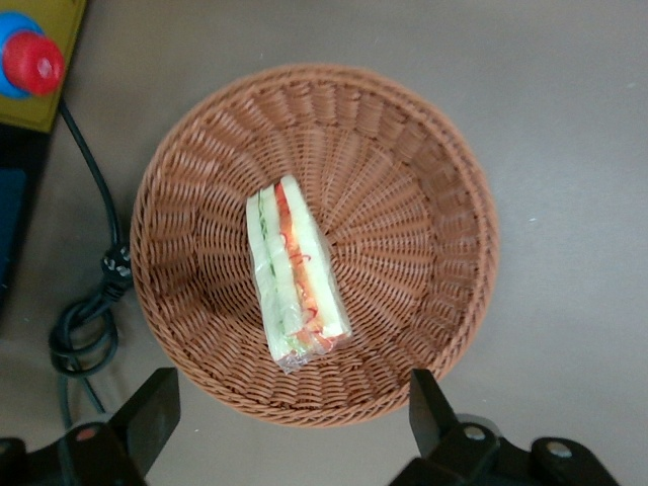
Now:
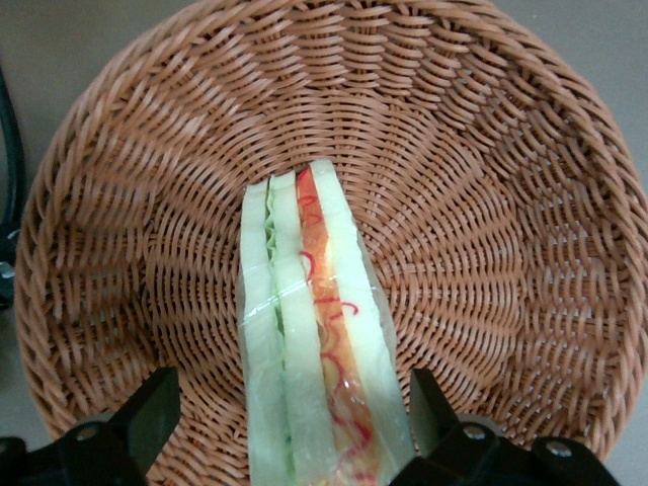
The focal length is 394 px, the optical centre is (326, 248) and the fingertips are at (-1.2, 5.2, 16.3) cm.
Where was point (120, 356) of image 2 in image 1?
[194, 310]
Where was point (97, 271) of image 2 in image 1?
[172, 263]
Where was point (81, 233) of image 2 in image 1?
[160, 242]
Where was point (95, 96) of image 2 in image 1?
[155, 167]
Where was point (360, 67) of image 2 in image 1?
[302, 112]
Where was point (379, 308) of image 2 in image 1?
[323, 256]
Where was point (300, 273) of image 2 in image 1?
[280, 244]
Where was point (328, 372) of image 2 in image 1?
[298, 289]
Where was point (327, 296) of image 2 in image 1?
[295, 253]
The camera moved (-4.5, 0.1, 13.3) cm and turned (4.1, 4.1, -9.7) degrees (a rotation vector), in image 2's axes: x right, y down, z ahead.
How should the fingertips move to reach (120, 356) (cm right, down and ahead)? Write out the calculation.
In image 1: (194, 310)
Lens distortion: small
Without the rotation = (194, 310) rotated by (-4.1, -4.1, 9.7) degrees = (149, 315)
Parallax in y = 315 - 356 = -41 px
Pixels from centre = 315 - 248 = 67 px
Depth = (focal length × move down - pixels from centre × move ahead) / parallax = (394 × 0.1 - 67 × 13.3) / (-41) = (39.4 - 891.1) / (-41) = -851.7 / (-41) = 20.8 cm
Right of the camera ≈ -11.0 cm
Down from the camera ≈ 5.8 cm
Offset = (right, down, depth) - fingertips = (-11.0, 5.8, 20.8) - (-1.2, 5.2, 16.3) = (-9.8, 0.6, 4.5) cm
If I closed now, would that point be between the fingertips? no
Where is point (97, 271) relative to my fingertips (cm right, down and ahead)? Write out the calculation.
In image 1: (172, 263)
Lens distortion: small
Without the rotation = (172, 263) rotated by (-4.1, -4.1, 9.7) degrees = (135, 263)
Parallax in x = 135 - 97 = 38 px
Pixels from centre = 135 - 326 = -191 px
Depth = (focal length × move right - pixels from centre × move ahead) / parallax = (394 × (-4.5) - (-191) × 13.3) / 38 = (-1773 - (-2540.3)) / 38 = 767.3 / 38 = 20.2 cm
Right of the camera = (x - centre x) × depth / focal length = (97 - 326) × 20.2 / 394 = -11.7 cm
Down from the camera = (y - centre y) × depth / focal length = (271 - 248) × 20.2 / 394 = 1.2 cm
Offset = (right, down, depth) - fingertips = (-11.7, 1.2, 20.2) - (-1.2, 5.2, 16.3) = (-10.5, -4.0, 3.9) cm
If I closed now, would that point be between the fingertips? no
